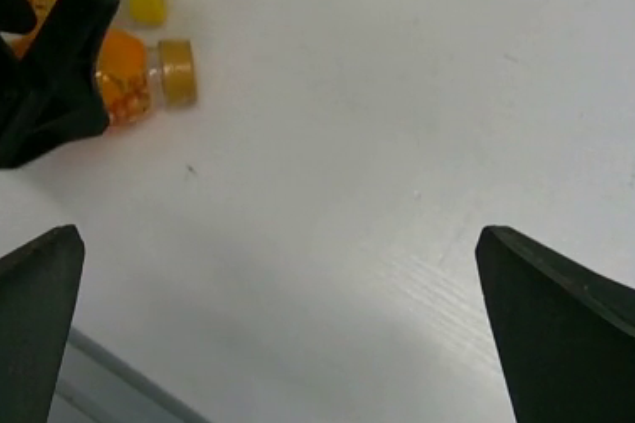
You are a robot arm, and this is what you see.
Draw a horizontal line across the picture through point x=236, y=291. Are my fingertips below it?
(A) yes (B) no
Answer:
(B) no
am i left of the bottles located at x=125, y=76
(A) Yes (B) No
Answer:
(B) No
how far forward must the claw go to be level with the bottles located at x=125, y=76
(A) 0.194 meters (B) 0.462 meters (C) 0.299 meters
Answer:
(A) 0.194 meters
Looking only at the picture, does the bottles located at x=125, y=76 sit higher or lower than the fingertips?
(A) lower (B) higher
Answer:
(B) higher
